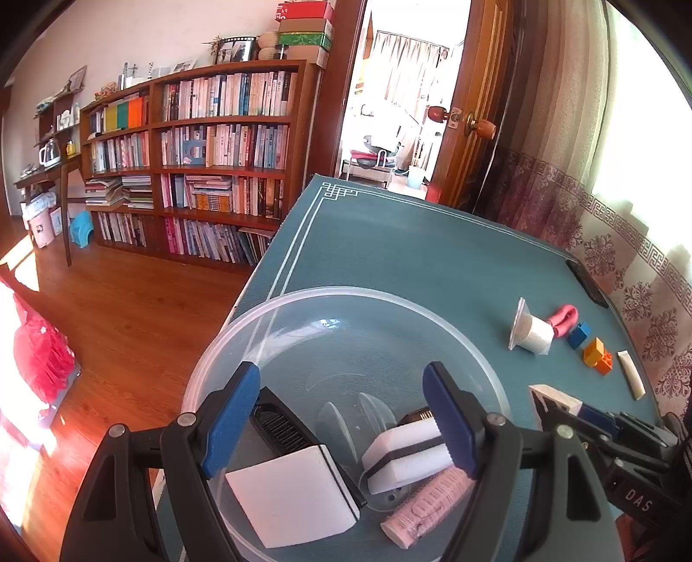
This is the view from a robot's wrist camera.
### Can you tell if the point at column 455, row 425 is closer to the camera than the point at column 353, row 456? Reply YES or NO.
YES

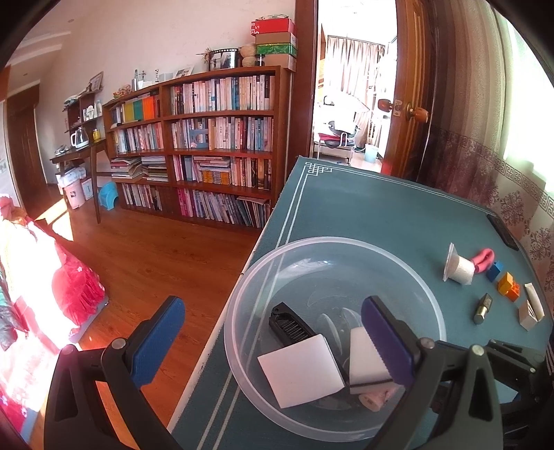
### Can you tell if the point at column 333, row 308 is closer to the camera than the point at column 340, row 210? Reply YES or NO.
YES

